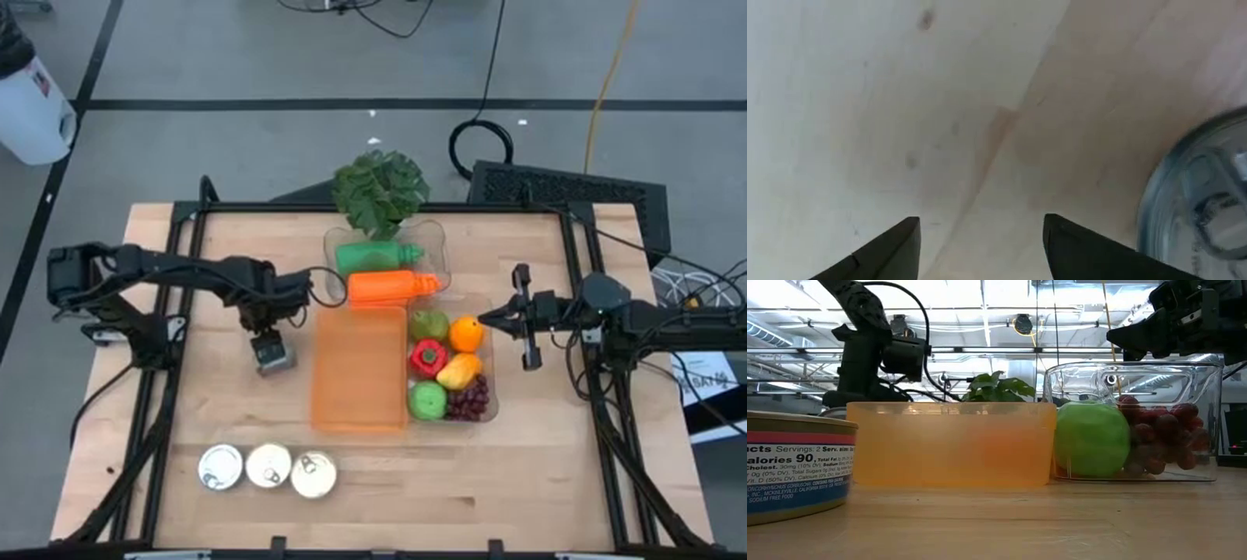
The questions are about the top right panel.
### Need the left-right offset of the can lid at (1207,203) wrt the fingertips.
right by 0.083m

